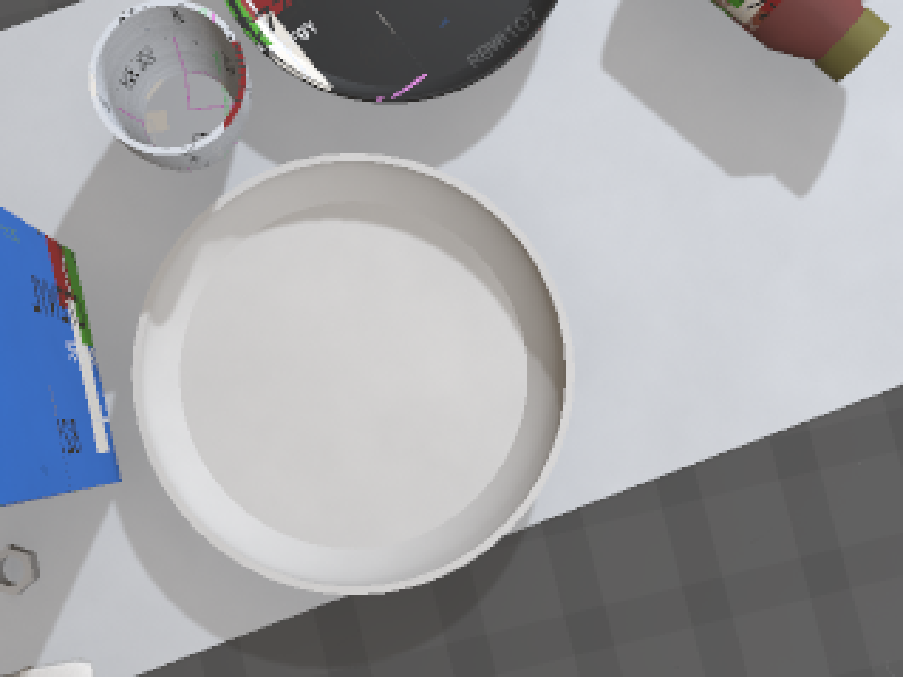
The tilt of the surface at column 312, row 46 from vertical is 89°.
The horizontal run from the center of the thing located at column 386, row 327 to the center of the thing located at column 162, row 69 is 13.8 cm.
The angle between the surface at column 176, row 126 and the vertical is 90°.
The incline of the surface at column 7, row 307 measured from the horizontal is 90°.
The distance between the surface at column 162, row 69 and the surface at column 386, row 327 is 15.4 cm.
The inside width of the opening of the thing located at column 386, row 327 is 18.5 cm.
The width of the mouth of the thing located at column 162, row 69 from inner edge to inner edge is 5.8 cm.
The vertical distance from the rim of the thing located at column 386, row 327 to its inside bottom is 1.5 cm.
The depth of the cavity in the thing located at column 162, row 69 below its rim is 5.7 cm.
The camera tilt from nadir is 7°.
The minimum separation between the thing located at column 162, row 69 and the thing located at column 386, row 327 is 1.4 cm.
